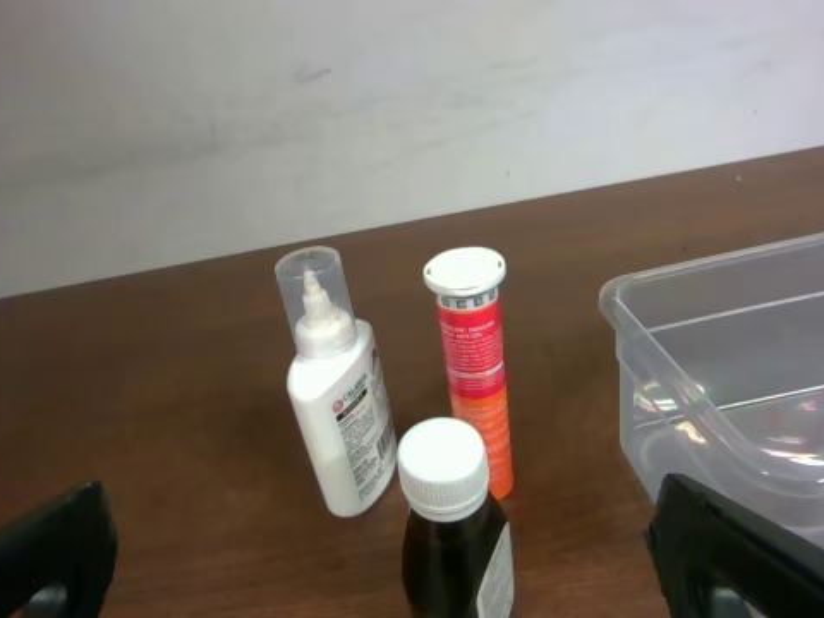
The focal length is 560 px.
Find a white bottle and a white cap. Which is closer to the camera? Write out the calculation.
White bottle: at (335, 376), depth ≈ 25.3 cm
White cap: at (442, 448), depth ≈ 18.3 cm
Comparison: 18.3 < 25.3
Closer to the camera: white cap
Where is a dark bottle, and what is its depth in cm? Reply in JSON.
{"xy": [457, 548], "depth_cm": 18.3}
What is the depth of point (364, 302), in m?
0.49
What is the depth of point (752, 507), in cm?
18.4
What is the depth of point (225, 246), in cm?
62.9
